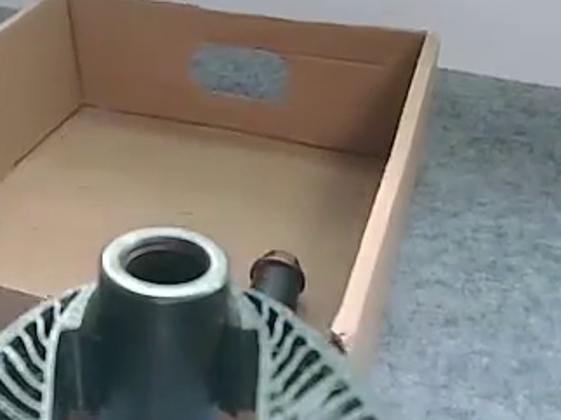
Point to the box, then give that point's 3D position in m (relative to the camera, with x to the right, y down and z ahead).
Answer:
(389, 198), at (0.033, -0.004, 0.241)

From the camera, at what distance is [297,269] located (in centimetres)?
28.4

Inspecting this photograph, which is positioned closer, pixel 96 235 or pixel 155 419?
pixel 155 419

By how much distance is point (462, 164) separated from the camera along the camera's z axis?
1.239ft

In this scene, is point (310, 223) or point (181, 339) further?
point (310, 223)

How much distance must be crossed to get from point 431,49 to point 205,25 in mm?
109

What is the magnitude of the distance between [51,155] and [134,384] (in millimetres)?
280

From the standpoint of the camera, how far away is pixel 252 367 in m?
0.115

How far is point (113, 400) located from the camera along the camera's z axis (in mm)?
117

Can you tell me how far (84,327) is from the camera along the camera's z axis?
11.3 cm

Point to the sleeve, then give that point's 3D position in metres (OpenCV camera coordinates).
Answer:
(158, 380), at (-0.017, 0.024, 0.113)

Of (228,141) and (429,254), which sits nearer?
(429,254)

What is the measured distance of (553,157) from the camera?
0.382 meters

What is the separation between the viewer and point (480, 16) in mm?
425

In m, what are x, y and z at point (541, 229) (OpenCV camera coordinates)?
(0.108, 0.008, 0.339)

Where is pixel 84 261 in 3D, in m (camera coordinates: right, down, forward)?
(-0.078, 0.021, 0.313)

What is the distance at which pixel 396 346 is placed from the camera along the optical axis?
28.6 centimetres

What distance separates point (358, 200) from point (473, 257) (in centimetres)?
5.6

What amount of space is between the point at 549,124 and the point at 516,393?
0.179 meters
